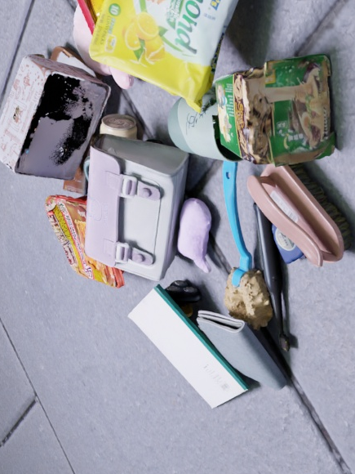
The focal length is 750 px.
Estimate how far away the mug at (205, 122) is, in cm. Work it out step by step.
Edge pixels: (212, 87), (237, 161)
Actual size ≈ 10.2 cm
Size in the image = sqrt((237 - 212)^2 + (161 - 87)^2) = 78 px
Depth = focal length * actual size / size in the image = 750 * 10.2 / 78 = 98.1 cm
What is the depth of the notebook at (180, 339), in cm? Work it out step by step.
Edge pixels: (142, 299), (233, 398)
Actual size ≈ 21.3 cm
Size in the image = sqrt((233 - 142)^2 + (398 - 299)^2) = 134 px
Depth = focal length * actual size / size in the image = 750 * 21.3 / 134 = 119.2 cm
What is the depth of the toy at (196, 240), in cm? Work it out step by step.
Edge pixels: (196, 198), (195, 265)
Actual size ≈ 10.1 cm
Size in the image = sqrt((196 - 195)^2 + (265 - 198)^2) = 67 px
Depth = focal length * actual size / size in the image = 750 * 10.1 / 67 = 113.1 cm
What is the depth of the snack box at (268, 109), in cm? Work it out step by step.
Edge pixels: (217, 109), (332, 109)
Actual size ≈ 13.4 cm
Size in the image = 332 - 217 = 115 px
Depth = focal length * actual size / size in the image = 750 * 13.4 / 115 = 87.4 cm
